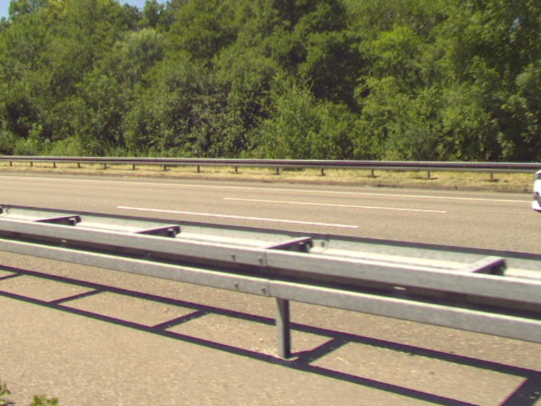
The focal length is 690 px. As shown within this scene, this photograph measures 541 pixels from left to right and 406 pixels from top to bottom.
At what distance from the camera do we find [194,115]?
32.7m

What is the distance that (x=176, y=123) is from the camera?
33709mm

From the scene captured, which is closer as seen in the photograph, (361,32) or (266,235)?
(266,235)

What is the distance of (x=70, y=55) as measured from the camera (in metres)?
44.1

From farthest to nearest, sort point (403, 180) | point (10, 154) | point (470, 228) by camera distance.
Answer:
point (10, 154) > point (403, 180) > point (470, 228)

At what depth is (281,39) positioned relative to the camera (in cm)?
3318

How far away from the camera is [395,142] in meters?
26.1

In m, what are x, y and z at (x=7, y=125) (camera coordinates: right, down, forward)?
(-16.82, -4.75, 42.26)

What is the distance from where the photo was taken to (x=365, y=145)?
27.6 meters

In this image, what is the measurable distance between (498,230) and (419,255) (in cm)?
309

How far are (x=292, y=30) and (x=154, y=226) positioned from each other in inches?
981

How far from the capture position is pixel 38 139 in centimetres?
4000

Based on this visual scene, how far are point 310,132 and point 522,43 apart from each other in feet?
29.8

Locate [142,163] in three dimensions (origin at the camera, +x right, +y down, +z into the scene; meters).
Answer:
(-5.74, -1.69, 30.41)

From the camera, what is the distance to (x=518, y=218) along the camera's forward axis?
1390cm

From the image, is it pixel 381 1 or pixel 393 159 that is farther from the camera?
pixel 381 1

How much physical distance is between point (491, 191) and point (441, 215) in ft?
24.9

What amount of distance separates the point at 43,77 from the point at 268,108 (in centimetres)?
2029

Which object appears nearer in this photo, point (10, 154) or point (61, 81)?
point (10, 154)

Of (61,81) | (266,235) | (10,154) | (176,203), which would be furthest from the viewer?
(61,81)

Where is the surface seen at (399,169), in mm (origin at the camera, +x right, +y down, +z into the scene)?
(4190, -1102, 23430)

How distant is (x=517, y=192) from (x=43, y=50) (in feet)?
117

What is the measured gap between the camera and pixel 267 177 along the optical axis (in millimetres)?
26543
